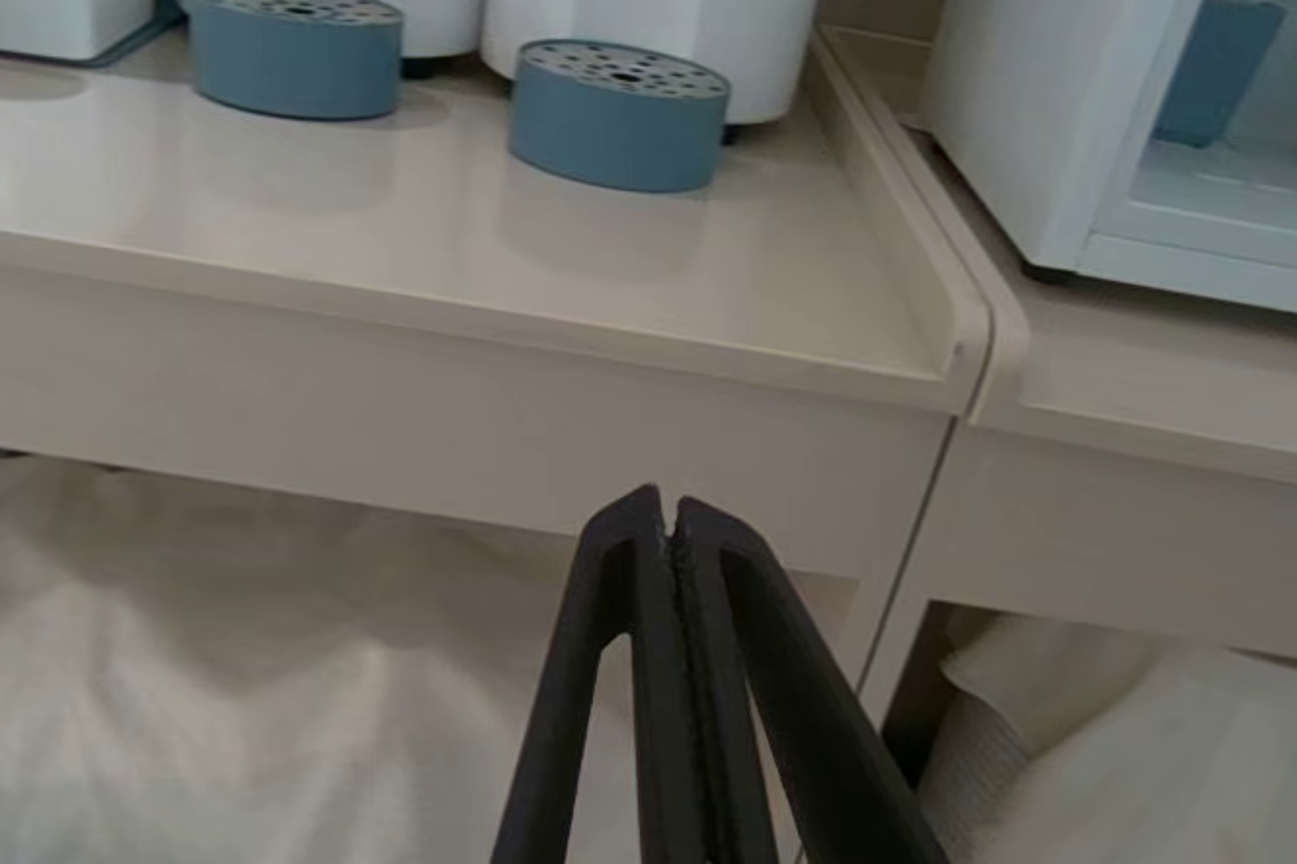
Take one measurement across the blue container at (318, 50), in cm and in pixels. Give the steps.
Physical size ~ 11.3 cm
Edges: (192, 46), (400, 54)
Apparent size = sqrt((400 - 192)**2 + (54 - 46)**2) = 208 px
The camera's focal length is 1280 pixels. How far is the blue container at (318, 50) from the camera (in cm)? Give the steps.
Depth = focal length * physical size / apparent size = 1280 * 11.3 / 208 = 69.5 cm
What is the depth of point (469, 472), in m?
0.56
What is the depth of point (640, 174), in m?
0.67
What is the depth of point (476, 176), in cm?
65.5
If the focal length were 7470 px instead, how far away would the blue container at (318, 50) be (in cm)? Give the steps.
Depth = focal length * physical size / apparent size = 7470 * 11.3 / 208 = 405.8 cm
